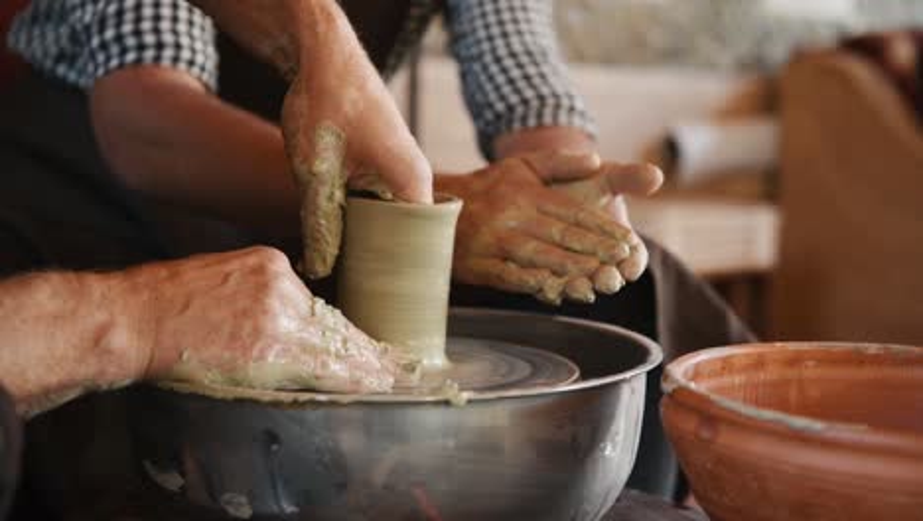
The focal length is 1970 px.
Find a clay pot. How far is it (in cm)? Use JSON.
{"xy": [399, 273], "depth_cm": 133.9}
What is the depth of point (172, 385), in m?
1.225
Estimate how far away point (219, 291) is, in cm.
124.8
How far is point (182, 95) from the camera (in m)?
1.661
